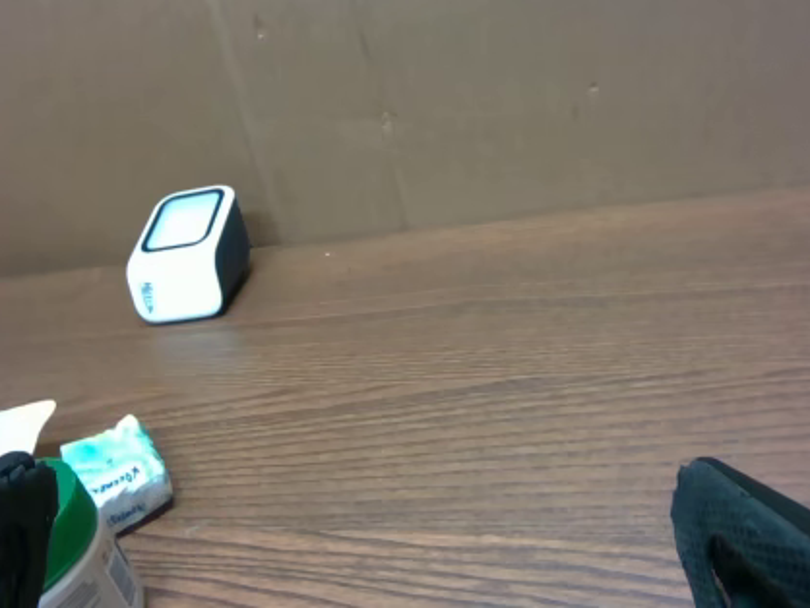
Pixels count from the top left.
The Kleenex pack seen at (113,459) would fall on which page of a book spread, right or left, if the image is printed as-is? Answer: left
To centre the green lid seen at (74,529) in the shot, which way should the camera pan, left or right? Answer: left
